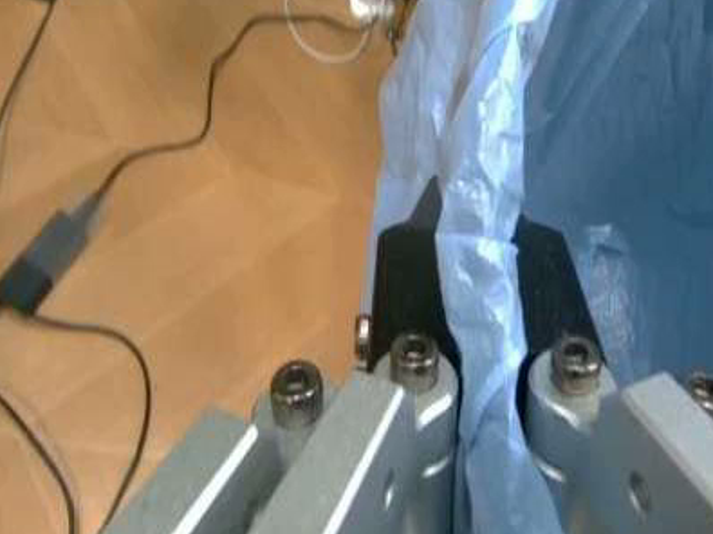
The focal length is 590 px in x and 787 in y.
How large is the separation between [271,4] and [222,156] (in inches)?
13.06

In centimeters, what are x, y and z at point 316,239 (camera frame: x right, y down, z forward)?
(-6.5, -3.8, 103.7)

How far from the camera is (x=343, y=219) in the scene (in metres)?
1.065

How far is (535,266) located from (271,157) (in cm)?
101.7

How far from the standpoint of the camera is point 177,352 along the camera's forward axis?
0.920 m

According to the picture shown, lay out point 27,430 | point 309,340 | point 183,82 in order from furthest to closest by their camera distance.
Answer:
point 183,82 > point 309,340 > point 27,430

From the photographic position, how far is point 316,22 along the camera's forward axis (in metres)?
1.255

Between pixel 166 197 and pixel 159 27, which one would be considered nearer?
pixel 166 197

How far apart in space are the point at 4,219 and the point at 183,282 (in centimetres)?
28.3

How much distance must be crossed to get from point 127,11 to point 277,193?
0.435 m

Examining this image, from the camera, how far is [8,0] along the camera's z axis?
3.757 ft

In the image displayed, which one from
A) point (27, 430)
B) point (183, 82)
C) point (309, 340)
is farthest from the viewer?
point (183, 82)

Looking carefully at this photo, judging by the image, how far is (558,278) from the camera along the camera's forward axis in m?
0.103

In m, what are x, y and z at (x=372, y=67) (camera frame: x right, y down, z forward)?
(0.038, -0.317, 1.222)

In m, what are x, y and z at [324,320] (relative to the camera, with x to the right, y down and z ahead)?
(-0.049, 0.064, 0.978)

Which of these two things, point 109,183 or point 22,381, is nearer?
point 22,381

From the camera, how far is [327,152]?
1117 millimetres

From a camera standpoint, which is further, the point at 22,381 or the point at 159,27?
the point at 159,27

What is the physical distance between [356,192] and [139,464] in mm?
491

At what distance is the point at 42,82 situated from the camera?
108.0 centimetres

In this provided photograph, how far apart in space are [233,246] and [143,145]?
0.728ft

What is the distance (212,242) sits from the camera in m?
1.004

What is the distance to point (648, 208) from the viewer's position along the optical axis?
0.216 metres
